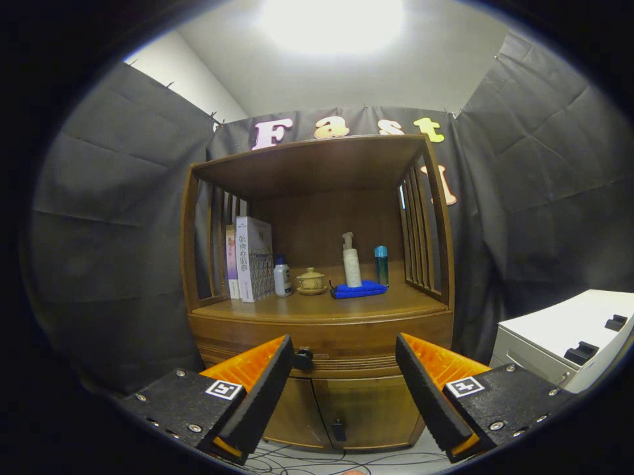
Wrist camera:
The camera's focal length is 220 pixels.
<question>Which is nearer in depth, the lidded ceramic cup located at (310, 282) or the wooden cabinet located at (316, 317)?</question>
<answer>The wooden cabinet</answer>
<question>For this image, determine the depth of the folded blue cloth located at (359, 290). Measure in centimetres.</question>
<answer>Around 51.0 cm</answer>
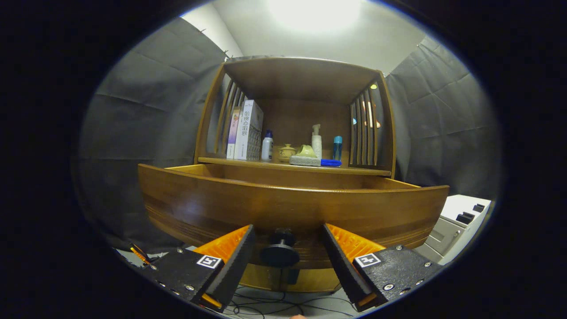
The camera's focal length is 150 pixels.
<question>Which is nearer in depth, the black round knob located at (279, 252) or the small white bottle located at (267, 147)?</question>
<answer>The black round knob</answer>
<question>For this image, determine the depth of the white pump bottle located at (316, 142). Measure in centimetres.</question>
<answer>Around 58.1 cm</answer>
